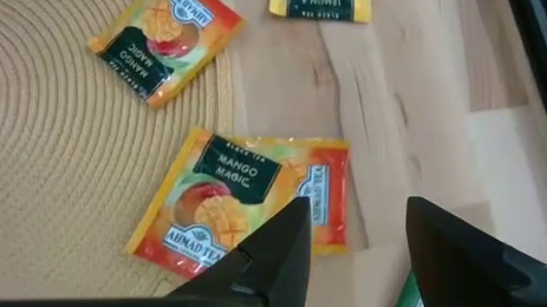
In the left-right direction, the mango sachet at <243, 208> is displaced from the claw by 6 centimetres left.
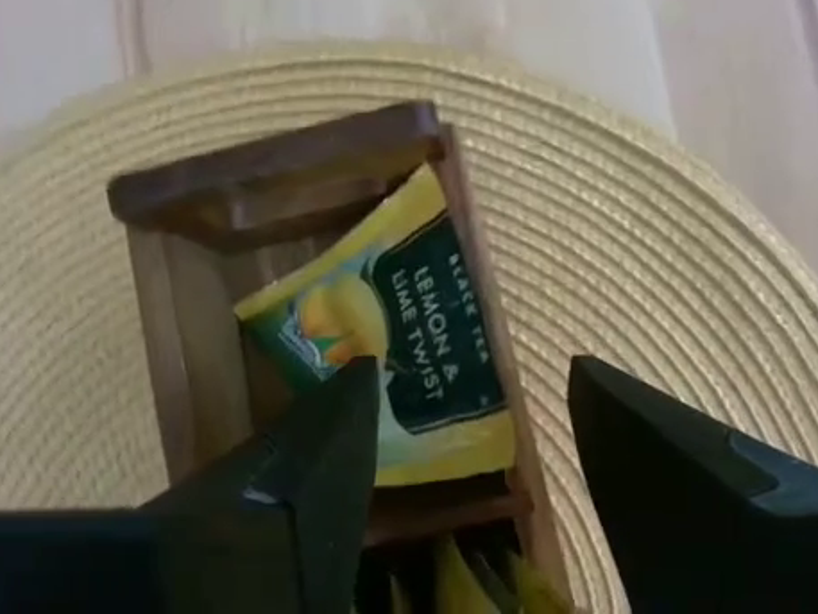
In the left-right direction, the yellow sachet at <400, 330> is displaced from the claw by 2 centimetres left.
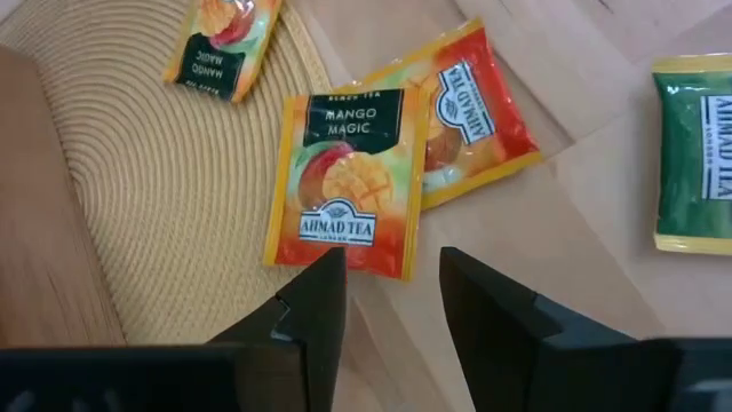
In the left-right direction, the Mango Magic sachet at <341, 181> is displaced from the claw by 2 centimetres left.
